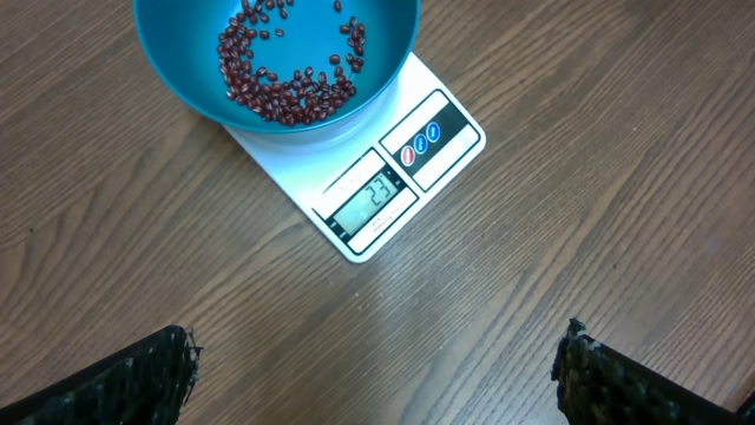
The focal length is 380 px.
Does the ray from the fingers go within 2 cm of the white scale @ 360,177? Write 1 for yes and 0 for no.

0

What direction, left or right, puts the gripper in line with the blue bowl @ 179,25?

left

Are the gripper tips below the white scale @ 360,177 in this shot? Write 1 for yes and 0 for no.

1

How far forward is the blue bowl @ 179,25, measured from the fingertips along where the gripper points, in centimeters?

20.9

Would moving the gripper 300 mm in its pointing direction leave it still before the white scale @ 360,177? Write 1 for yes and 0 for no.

0

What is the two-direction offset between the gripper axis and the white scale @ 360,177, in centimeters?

1.4 to the left and 3.4 down

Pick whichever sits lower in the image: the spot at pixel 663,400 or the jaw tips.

the spot at pixel 663,400

